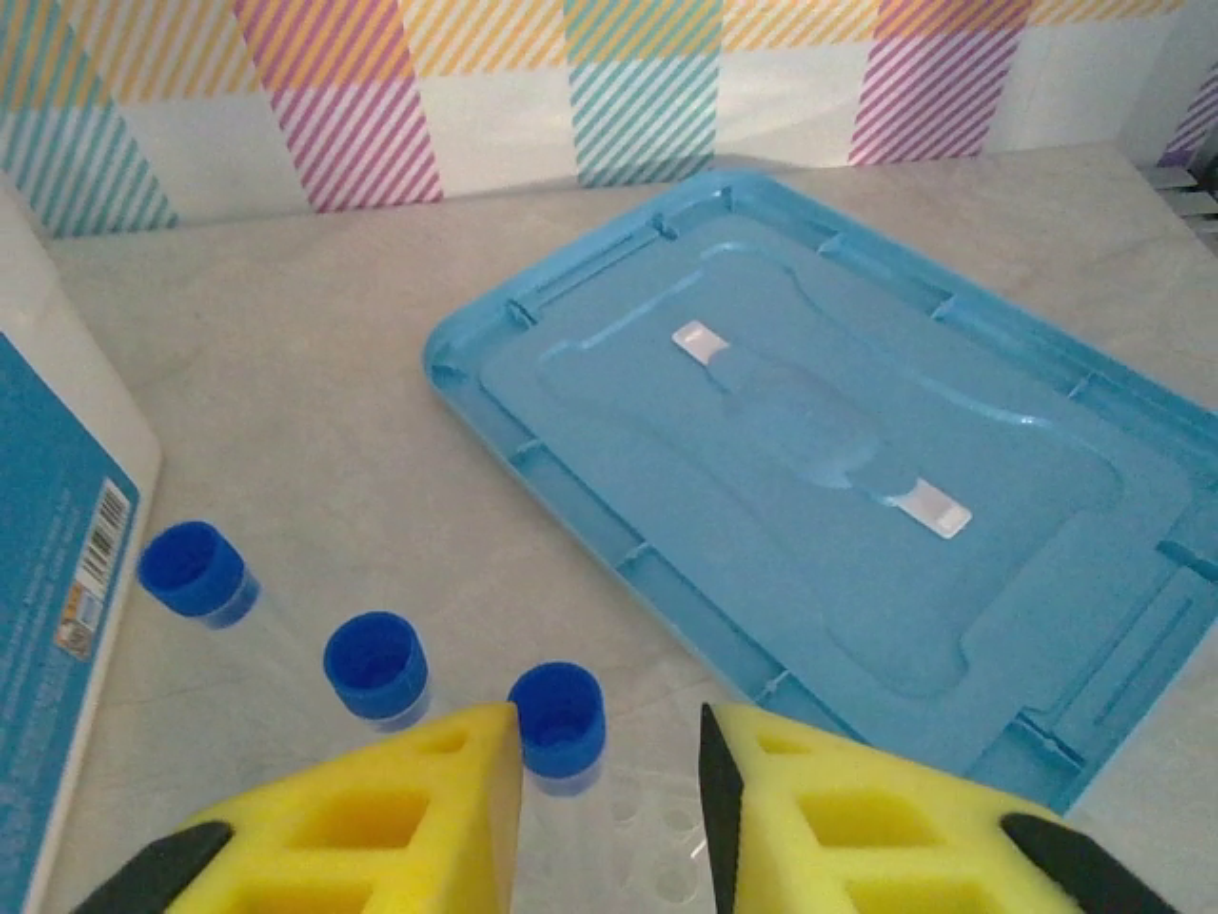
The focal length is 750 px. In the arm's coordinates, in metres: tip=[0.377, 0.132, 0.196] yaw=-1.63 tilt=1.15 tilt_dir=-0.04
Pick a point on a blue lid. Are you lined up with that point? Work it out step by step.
Blue lid: pixel (819, 496)
Spot straight below the gripper: below the image
Offset right in the image: about 0.084 m
Offset up in the image: about 0.162 m
Image right, in the arm's axes = (cos(yaw), sin(yaw)) = (cos(-1.63), sin(-1.63)) = (-0.059, -0.998)
Image up, in the arm's axes = (-sin(yaw), cos(yaw)) = (0.998, -0.059)
Move = offset right * image right + offset up * image up = 0.084 * (-0.059, -0.998) + 0.162 * (0.998, -0.059) = (0.157, -0.093) m
New position = tip + move = (0.377, 0.132) + (0.157, -0.093) = (0.534, 0.039) m
Distance to move = sqrt(0.157^2 + (-0.093)^2) = 0.182 m
Lined up (within 0.02 m)? 0.182 >= 0.02, so no
